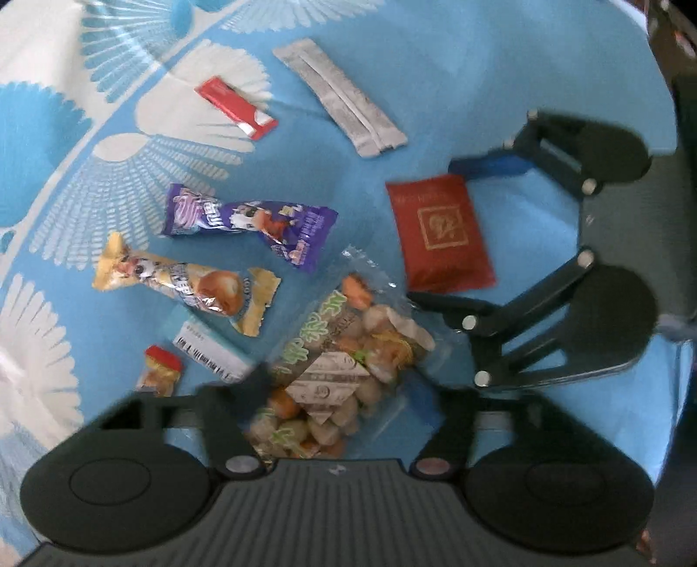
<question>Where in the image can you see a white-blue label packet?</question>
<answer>column 209, row 349</answer>
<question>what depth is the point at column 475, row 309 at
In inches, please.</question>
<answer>~5.5 inches</answer>
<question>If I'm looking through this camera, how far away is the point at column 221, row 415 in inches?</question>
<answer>~3.1 inches</answer>
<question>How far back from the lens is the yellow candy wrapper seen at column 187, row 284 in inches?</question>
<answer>~6.5 inches</answer>
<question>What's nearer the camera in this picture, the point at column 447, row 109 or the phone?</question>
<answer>not in the image</answer>
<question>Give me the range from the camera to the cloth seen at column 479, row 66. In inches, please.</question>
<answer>~8.8 inches</answer>
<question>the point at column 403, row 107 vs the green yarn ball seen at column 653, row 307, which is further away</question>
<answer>no green yarn ball in this image</answer>
